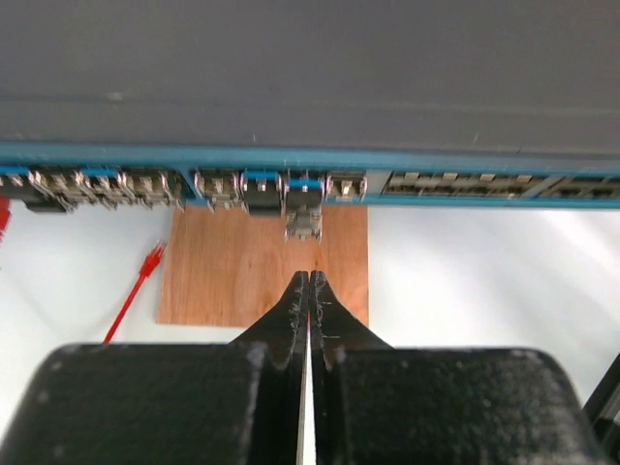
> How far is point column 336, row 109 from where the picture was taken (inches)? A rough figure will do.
about 5 in
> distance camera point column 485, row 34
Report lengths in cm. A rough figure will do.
about 14 cm
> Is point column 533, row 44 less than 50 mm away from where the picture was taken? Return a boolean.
false
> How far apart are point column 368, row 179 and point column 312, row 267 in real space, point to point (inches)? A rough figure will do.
about 11 in
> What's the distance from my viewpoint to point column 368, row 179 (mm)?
about 139 mm
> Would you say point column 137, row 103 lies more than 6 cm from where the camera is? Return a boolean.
true
